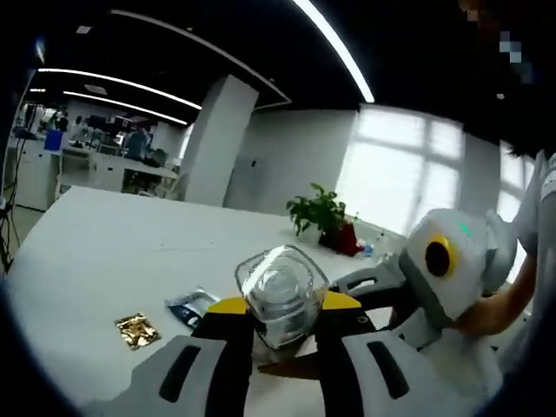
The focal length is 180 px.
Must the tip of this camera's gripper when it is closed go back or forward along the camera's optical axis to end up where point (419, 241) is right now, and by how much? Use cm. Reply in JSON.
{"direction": "back", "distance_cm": 2.4}

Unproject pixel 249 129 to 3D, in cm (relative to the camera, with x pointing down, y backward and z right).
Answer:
(-176.5, -379.2, -71.3)

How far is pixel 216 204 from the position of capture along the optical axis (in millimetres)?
3073

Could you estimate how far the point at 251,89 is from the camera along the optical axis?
9.004 feet

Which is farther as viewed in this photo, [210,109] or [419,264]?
[210,109]

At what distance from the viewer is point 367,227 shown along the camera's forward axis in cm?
222.8

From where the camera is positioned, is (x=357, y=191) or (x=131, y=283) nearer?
(x=131, y=283)

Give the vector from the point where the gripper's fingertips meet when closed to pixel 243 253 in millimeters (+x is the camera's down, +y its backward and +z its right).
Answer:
(112, -522, -136)

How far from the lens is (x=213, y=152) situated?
8.922 ft

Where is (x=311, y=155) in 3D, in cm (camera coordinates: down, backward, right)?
(-83.9, -284.4, 47.4)

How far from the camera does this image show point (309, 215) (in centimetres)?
103.3

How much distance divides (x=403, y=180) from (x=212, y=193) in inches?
114.94

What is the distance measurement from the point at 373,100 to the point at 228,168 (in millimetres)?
2547

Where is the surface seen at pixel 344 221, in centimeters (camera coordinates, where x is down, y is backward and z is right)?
(8.0, -111.4, 39.5)

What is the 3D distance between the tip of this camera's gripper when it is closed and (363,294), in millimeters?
66

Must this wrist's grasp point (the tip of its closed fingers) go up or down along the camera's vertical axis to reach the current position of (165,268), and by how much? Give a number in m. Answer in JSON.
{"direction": "down", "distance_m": 0.099}

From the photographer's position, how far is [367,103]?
2.370 metres

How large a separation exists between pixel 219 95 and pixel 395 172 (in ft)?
9.381

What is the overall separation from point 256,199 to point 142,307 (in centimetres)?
319.9

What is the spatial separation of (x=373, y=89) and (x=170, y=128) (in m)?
6.103

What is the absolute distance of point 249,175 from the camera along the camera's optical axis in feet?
11.699

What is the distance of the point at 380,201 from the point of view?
86.40 inches

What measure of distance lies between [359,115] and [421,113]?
103.5 cm

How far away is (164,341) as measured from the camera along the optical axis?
0.185 m

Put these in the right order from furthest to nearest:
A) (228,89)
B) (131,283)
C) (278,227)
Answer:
(228,89), (278,227), (131,283)

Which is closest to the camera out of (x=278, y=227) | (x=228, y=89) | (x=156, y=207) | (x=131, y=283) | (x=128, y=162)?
(x=131, y=283)
